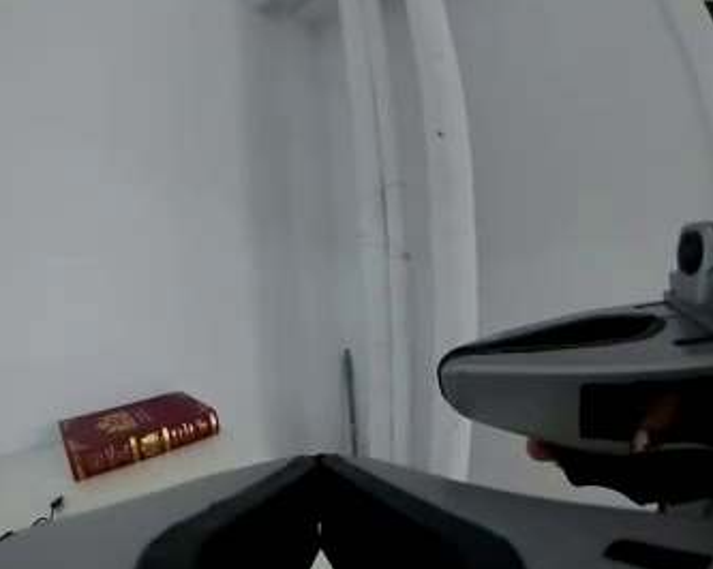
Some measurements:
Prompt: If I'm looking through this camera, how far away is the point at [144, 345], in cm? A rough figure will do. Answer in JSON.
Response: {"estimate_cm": 59}

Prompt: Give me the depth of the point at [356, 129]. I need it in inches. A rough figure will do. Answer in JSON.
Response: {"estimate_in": 28}

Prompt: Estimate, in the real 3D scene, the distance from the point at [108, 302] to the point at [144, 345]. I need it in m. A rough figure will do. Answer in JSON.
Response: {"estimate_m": 0.12}

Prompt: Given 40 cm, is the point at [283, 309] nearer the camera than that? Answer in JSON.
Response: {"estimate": false}

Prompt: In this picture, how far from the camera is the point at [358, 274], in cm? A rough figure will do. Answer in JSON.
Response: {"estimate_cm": 101}

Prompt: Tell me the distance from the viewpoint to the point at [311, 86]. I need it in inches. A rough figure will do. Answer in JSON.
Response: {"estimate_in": 40}

